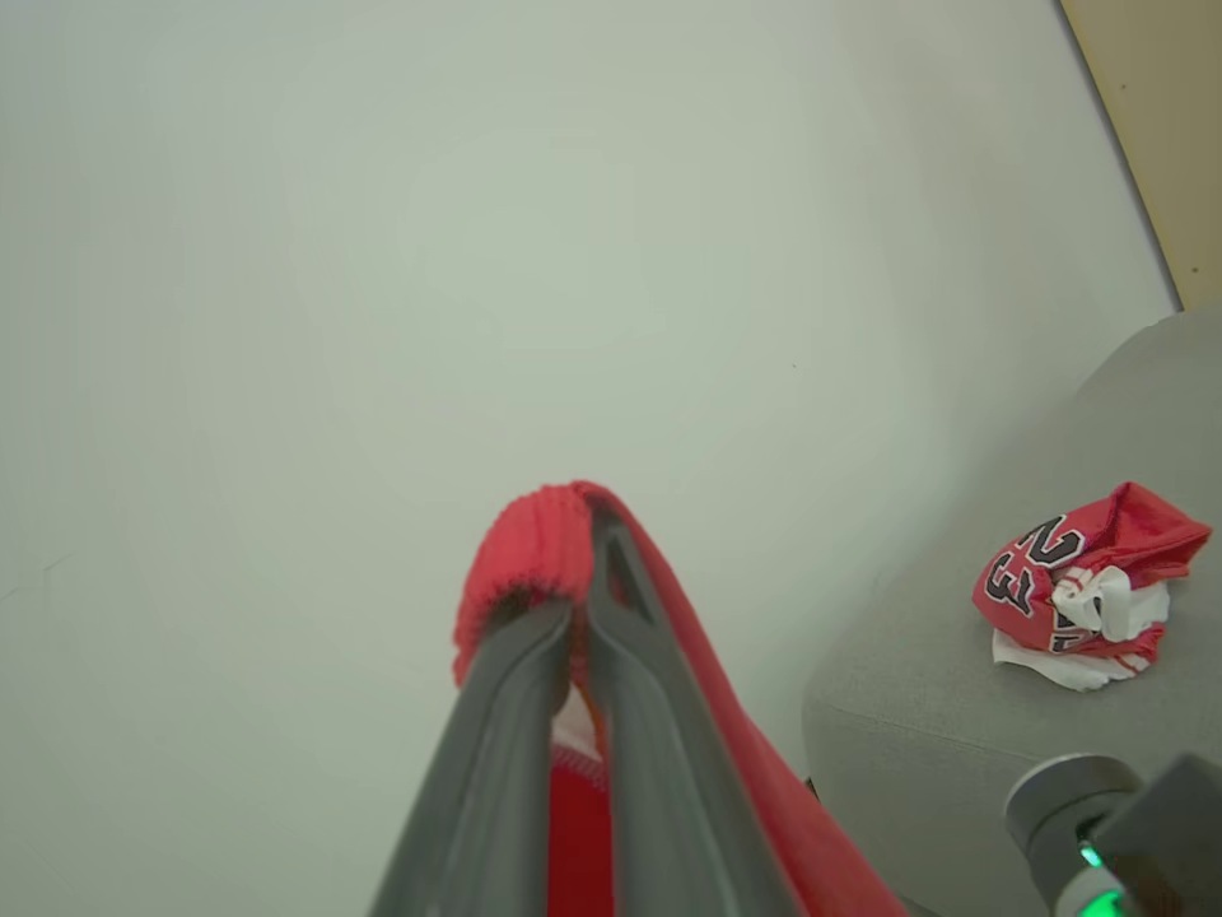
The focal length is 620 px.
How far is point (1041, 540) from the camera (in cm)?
50.7
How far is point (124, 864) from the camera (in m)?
0.647
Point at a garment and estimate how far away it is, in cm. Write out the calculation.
Location: (1072, 596)
Edge pixels: (1043, 673), (1126, 483)
Size in the image = sqrt((1126 - 1043)^2 + (673 - 483)^2) = 207 px
Real size ≈ 16.7 cm
Distance = focal length * real size / size in the image = 620 * 16.7 / 207 = 50.0 cm
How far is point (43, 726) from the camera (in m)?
0.631
